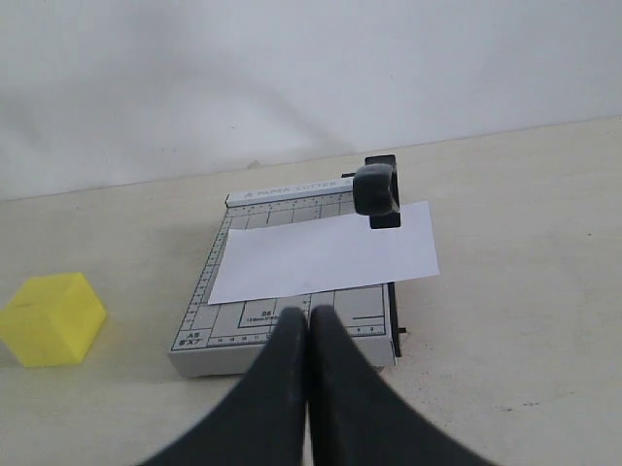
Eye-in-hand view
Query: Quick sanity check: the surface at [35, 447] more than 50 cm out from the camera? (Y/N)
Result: N
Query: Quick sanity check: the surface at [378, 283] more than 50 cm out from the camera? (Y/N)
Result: N
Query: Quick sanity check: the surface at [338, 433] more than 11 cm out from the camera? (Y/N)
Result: N
